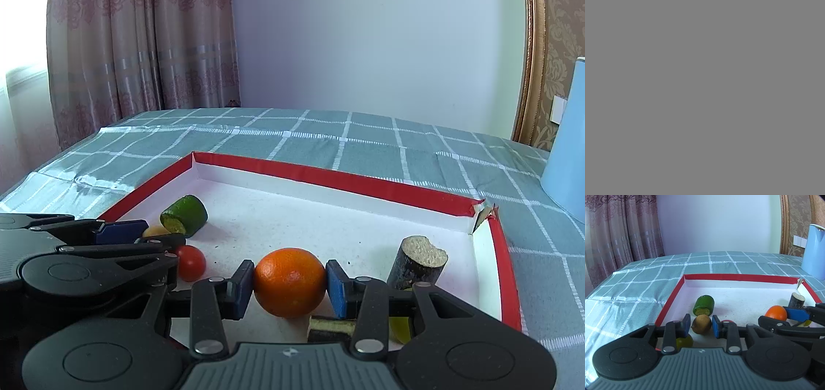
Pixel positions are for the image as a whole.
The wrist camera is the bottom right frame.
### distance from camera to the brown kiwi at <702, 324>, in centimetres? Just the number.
13.8

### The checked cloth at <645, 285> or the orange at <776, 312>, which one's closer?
orange

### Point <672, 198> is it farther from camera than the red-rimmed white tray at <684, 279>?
yes

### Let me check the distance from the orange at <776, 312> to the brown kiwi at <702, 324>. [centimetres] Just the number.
10.4

